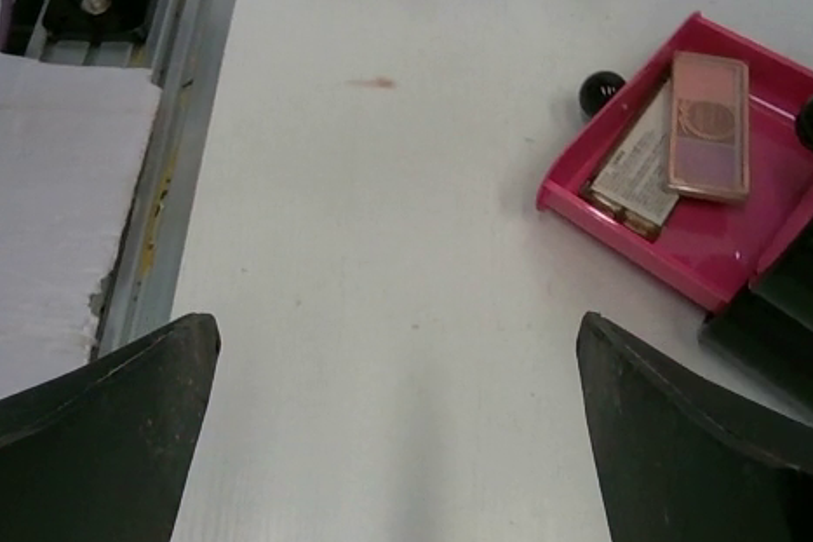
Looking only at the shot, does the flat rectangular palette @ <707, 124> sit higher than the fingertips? yes
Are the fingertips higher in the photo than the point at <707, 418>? yes
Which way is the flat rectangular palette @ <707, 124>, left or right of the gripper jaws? right
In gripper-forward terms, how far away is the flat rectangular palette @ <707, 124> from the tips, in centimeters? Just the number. 23.5
